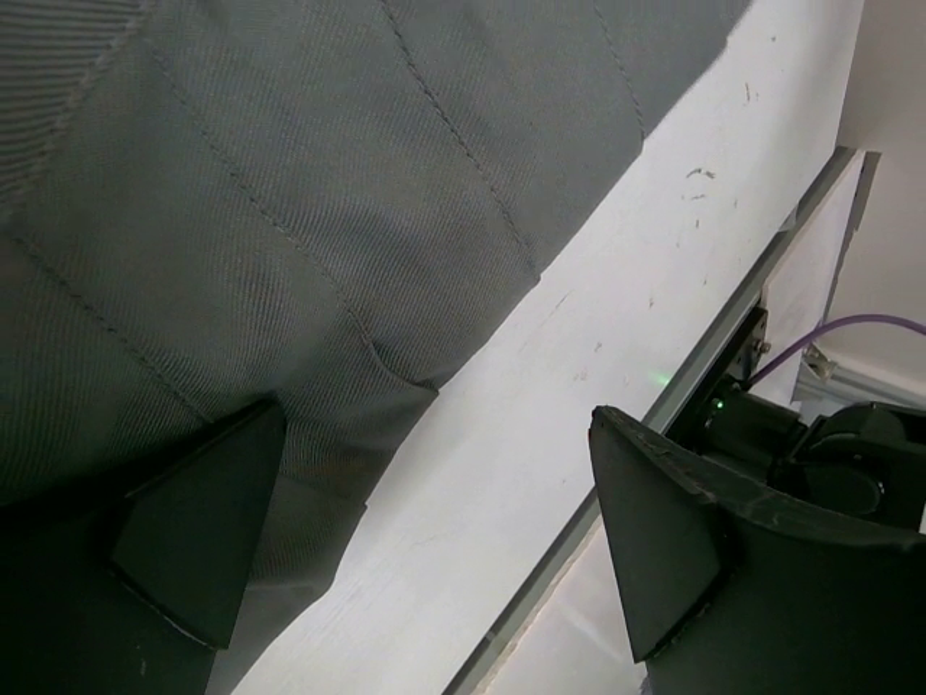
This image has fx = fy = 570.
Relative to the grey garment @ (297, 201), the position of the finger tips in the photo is lower.
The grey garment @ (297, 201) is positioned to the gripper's left.
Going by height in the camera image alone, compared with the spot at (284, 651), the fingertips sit higher.
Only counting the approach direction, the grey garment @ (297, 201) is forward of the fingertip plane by 2.8 centimeters.
